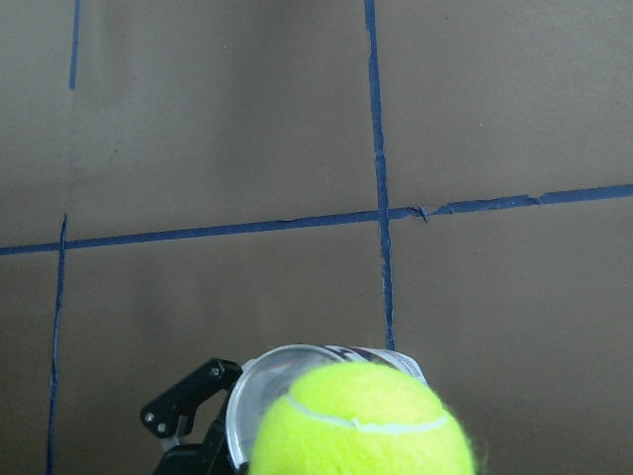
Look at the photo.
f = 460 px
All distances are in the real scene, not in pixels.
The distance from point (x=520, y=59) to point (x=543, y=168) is 10 cm.
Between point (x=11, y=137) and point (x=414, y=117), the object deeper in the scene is point (x=11, y=137).
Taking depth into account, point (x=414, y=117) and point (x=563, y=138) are 13 cm apart.
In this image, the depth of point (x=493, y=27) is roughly 42 cm.
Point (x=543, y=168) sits 39 cm from the camera.
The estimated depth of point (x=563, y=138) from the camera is 39 cm.
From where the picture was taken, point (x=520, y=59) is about 41 cm away.
